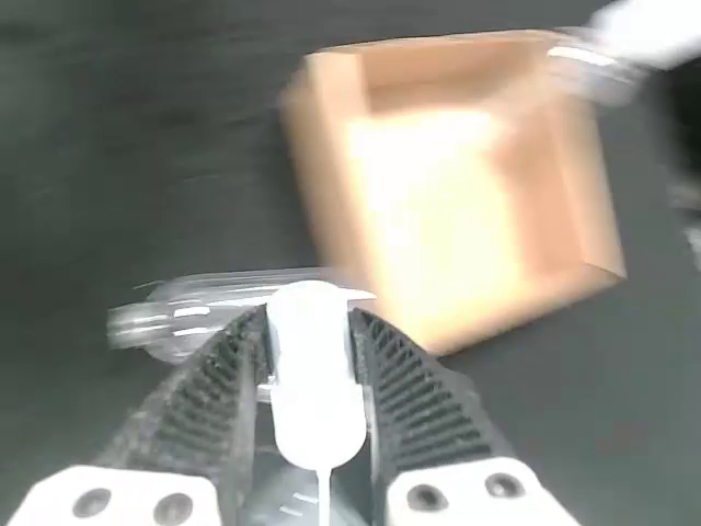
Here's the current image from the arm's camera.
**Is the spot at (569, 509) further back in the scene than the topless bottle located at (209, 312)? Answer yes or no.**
yes

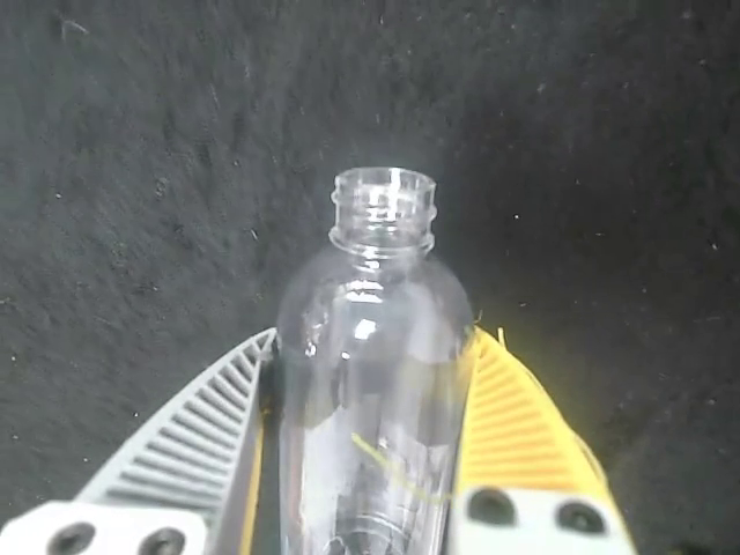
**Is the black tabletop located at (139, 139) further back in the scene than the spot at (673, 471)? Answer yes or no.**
no

